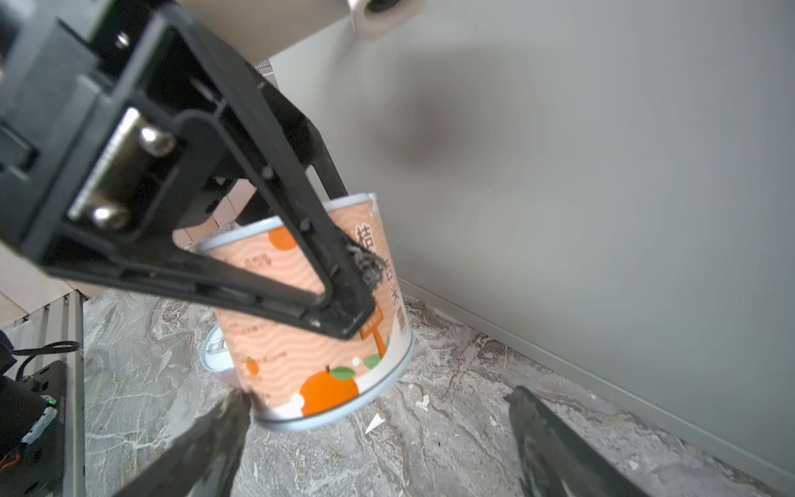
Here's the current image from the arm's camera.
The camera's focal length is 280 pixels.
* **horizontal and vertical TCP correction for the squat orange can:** Left: 19 mm and up: 14 mm
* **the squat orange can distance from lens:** 87 mm
